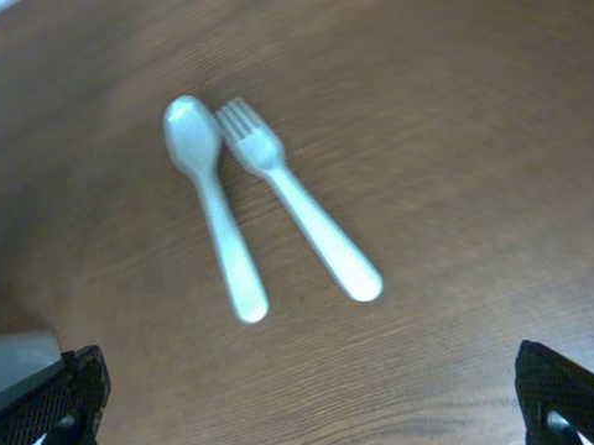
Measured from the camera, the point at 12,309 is 30.5 cm away.
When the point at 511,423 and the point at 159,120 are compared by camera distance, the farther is the point at 159,120.
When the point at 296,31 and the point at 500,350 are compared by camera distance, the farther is the point at 296,31.
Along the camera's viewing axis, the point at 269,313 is 27.0 cm out.
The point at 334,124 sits 27.2 cm from the camera.
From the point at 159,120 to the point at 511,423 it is 30.9 cm.
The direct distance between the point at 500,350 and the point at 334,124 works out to 17.8 cm.
